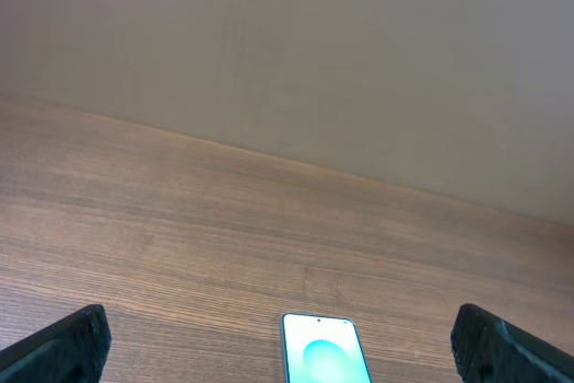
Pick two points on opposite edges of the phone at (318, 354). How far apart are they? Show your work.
Physical size ≈ 6.8 cm
Edge pixels: (283, 354), (362, 354)
Apparent size = 362 - 283 = 79 px
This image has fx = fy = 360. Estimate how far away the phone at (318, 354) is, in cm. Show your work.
Distance = focal length × physical size / apparent size = 360 × 6.8 / 79 = 31.0 cm
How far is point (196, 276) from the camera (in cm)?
33.7
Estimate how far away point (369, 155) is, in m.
0.630
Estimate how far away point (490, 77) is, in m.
0.562
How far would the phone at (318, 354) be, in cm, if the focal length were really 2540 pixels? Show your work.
Distance = focal length × physical size / apparent size = 2540 × 6.8 / 79 = 218.6 cm
